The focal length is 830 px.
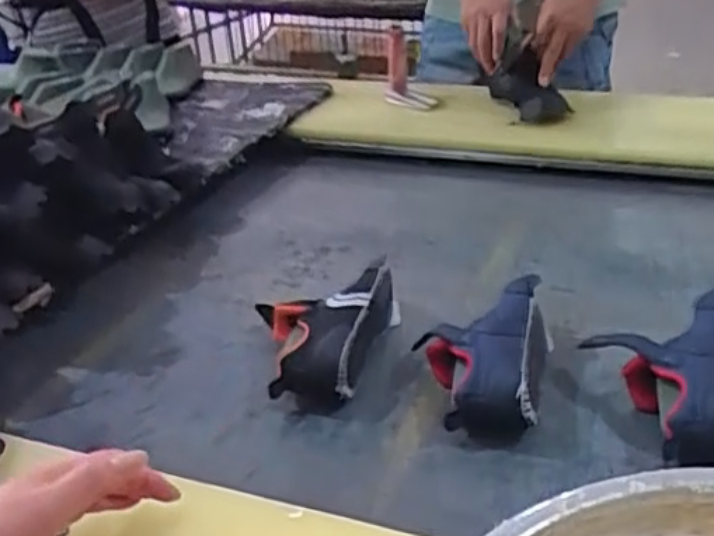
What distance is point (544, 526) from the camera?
0.43 metres

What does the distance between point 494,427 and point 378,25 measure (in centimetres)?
201.8

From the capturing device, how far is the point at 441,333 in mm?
758

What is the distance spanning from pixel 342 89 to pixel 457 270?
62.0 centimetres

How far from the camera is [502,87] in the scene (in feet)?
4.30

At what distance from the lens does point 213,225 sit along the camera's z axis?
112.6cm

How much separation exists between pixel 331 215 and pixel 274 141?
23.4 centimetres

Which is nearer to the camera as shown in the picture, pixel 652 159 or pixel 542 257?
pixel 542 257

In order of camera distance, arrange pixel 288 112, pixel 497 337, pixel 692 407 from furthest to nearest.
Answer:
pixel 288 112 → pixel 497 337 → pixel 692 407

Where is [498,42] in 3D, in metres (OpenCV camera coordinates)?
(0.218, -0.347, 1.268)

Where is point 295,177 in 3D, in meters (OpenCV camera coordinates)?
(-0.092, -0.136, 1.247)

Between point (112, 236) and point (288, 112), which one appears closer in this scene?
point (112, 236)

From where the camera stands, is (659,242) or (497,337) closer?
(497,337)

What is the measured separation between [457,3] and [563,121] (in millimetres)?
323

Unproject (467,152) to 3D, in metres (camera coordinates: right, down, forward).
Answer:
(0.166, -0.174, 1.236)

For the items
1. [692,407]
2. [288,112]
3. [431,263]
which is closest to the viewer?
[692,407]

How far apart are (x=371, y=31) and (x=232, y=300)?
69.95 inches

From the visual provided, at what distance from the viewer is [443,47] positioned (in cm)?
145.7

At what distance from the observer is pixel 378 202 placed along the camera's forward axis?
1.16 m

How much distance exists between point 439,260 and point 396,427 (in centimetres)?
34.3

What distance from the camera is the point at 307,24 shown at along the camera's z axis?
276.2 centimetres

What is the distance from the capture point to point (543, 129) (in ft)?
3.92

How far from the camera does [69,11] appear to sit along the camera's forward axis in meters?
1.85
